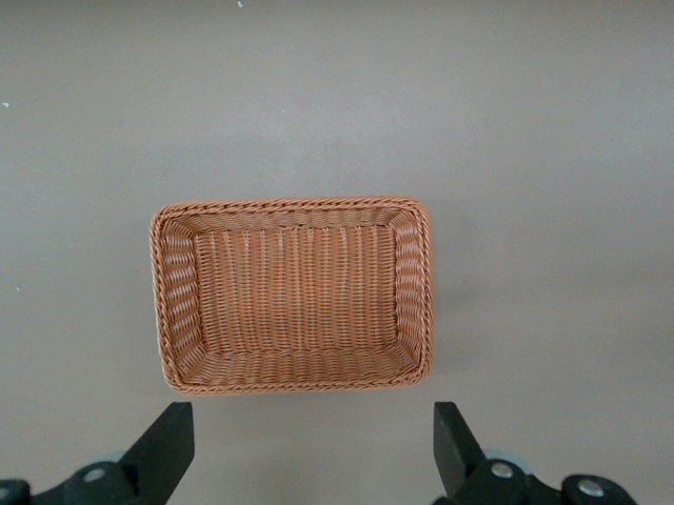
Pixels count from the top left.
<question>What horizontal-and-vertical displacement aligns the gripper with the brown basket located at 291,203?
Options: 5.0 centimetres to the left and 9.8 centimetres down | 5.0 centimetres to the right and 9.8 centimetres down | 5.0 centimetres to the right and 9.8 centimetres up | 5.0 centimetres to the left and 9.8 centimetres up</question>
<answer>5.0 centimetres to the left and 9.8 centimetres up</answer>
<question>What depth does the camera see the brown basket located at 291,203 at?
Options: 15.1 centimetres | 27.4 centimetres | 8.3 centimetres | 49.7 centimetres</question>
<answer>49.7 centimetres</answer>
